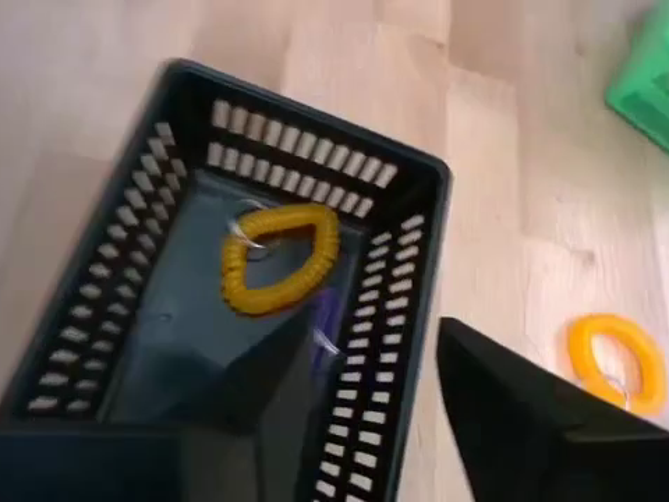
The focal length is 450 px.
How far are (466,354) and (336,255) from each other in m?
0.116

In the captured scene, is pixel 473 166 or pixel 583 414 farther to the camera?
pixel 473 166

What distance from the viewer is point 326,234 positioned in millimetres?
194

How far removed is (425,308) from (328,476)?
0.073 m

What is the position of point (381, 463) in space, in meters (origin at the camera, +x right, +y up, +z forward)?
(0.014, -0.065, 0.138)

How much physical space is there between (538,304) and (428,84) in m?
0.140

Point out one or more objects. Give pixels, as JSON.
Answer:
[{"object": "yellow coil ring", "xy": [279, 258]}, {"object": "black mesh basket", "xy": [130, 265]}]

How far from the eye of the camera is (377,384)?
6.15 inches

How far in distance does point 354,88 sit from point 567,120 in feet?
0.480

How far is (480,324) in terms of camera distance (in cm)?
22.3

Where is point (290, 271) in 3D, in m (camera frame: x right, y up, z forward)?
(-0.019, -0.009, 0.195)

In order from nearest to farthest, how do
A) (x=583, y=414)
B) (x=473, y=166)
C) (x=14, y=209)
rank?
1. (x=583, y=414)
2. (x=14, y=209)
3. (x=473, y=166)

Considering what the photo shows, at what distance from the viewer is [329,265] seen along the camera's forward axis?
0.194 m

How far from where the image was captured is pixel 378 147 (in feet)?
0.541

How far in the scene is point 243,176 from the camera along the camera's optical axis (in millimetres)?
199

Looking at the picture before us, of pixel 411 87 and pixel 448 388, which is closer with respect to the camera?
pixel 448 388

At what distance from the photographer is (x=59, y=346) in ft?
0.420

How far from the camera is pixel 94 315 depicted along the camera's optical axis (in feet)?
0.488
